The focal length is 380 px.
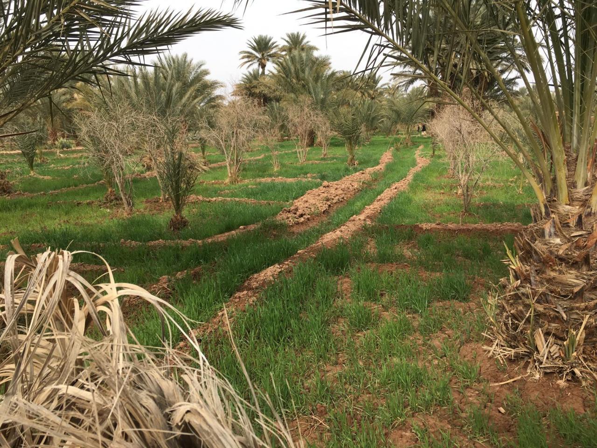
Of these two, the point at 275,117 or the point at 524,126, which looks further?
the point at 275,117

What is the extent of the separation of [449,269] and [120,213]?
7.54 metres

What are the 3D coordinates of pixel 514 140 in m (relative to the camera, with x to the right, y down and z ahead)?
(1.52, -0.58, 2.69)

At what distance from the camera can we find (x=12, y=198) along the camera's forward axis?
11.2 metres

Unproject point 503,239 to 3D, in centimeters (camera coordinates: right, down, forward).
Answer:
(294, 22, 547)

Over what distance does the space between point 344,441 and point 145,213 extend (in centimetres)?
799

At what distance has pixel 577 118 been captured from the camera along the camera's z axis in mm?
2512

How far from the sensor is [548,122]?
8.30 ft

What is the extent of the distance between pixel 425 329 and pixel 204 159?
2023cm

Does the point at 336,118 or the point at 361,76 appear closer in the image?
the point at 361,76

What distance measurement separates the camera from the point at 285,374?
251 centimetres

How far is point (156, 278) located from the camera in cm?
452

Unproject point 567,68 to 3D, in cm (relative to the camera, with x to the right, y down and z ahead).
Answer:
(181, -104, 258)

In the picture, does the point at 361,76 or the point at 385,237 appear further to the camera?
the point at 385,237

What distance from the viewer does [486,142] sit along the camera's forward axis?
952 centimetres

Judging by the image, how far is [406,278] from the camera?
3973mm

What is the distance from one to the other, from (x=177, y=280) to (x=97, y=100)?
12.2m

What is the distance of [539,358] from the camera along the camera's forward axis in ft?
8.22

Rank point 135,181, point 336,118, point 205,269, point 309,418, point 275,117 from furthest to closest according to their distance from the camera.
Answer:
point 275,117 → point 336,118 → point 135,181 → point 205,269 → point 309,418

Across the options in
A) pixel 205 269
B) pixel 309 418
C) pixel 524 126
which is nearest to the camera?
pixel 309 418

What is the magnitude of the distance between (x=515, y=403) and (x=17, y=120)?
18.0m

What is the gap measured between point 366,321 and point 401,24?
232cm

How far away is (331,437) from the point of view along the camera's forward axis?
204 cm
